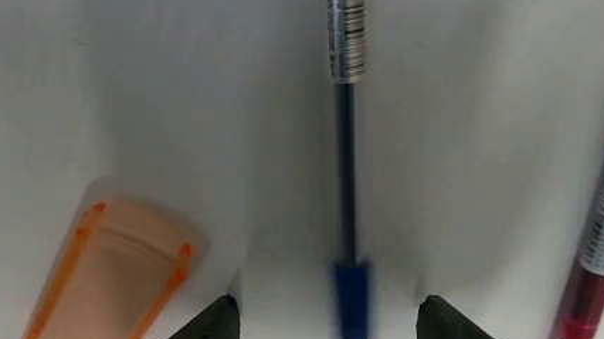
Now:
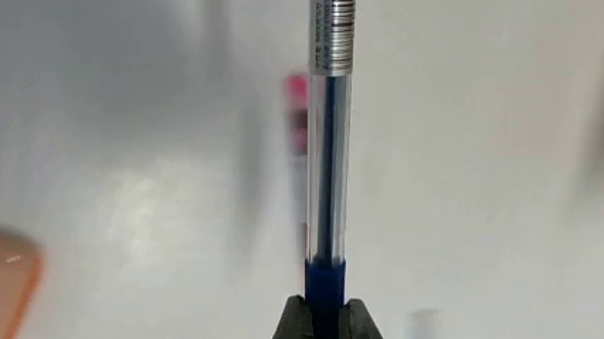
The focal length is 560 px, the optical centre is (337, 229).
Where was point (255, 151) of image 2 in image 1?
[552, 147]
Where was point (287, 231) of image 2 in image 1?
[550, 277]
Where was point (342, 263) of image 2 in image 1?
moved
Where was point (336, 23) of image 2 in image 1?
moved
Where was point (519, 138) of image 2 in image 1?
out of view
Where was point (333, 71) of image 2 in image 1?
moved
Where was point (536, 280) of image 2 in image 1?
out of view
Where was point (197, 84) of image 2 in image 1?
[502, 18]
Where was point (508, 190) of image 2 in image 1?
out of view
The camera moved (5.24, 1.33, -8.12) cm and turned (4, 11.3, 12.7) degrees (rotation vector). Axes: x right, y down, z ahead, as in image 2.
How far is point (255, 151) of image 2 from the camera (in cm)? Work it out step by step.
Same point in image 1: (552, 147)
Lens distortion: small
With the camera's turn undone = (552, 147) rotated by (-4, -11.3, -12.7) degrees = (415, 159)
Disparity in x = 415 - 255 = 160 px
Pixels from centre = 415 - 337 = 78 px
Depth = (focal length * move right - pixels from centre * move ahead) / disparity = (560 * 5.24 - 78 * (-8.12)) / 160 = (2934.4 - (-633.36)) / 160 = 3567.76 / 160 = 22.3 cm
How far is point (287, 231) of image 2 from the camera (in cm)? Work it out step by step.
Same point in image 1: (550, 277)
Lens distortion: small
With the camera's turn undone = (550, 277) rotated by (-4, -11.3, -12.7) degrees = (442, 279)
Disparity in x = 442 - 287 = 155 px
Pixels from centre = 442 - 337 = 105 px
Depth = (focal length * move right - pixels from centre * move ahead) / disparity = (560 * 5.24 - 105 * (-8.12)) / 155 = (2934.4 - (-852.6)) / 155 = 3787 / 155 = 24.4 cm
